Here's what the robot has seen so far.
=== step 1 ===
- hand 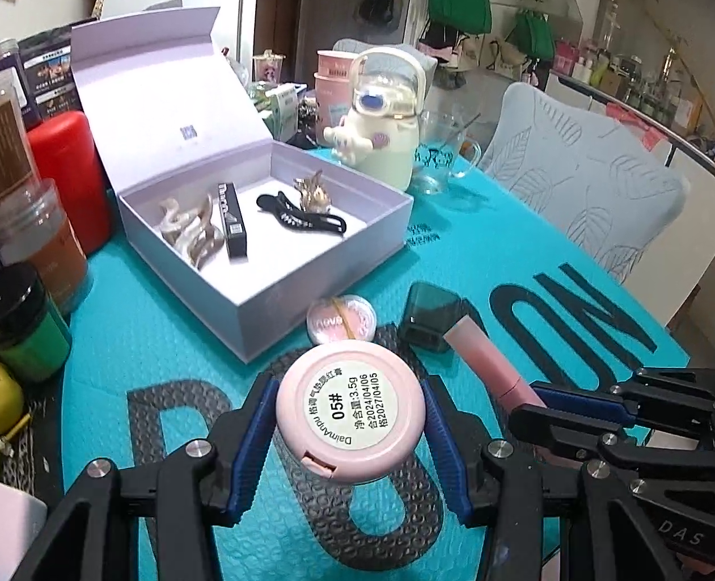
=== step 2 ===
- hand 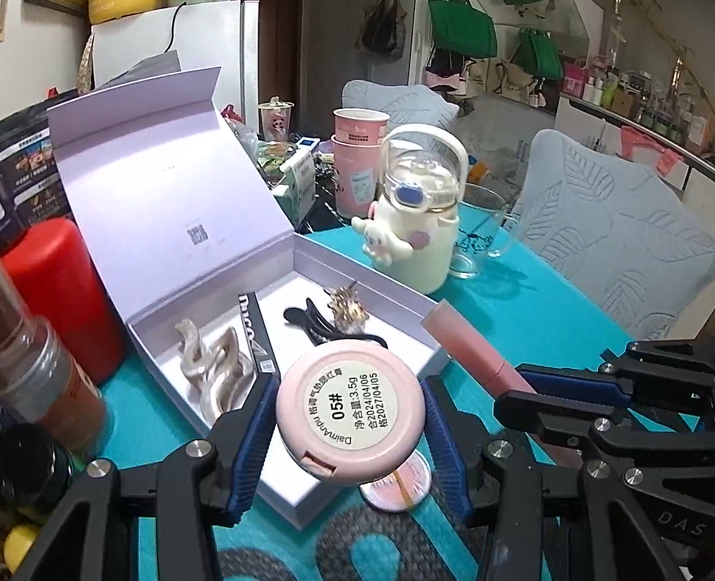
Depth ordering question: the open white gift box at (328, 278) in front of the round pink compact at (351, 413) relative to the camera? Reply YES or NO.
NO

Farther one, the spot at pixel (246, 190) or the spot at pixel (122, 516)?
the spot at pixel (246, 190)

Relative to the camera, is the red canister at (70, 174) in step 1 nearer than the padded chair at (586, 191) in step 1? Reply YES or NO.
YES

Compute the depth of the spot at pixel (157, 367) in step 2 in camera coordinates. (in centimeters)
about 24.0 centimetres

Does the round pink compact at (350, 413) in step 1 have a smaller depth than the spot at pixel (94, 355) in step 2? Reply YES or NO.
YES

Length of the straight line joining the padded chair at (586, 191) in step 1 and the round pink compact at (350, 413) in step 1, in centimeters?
about 62.1 centimetres

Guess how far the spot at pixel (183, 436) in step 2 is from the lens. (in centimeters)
about 25.0 centimetres

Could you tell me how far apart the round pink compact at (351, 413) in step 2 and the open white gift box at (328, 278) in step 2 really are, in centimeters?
about 30.8 centimetres

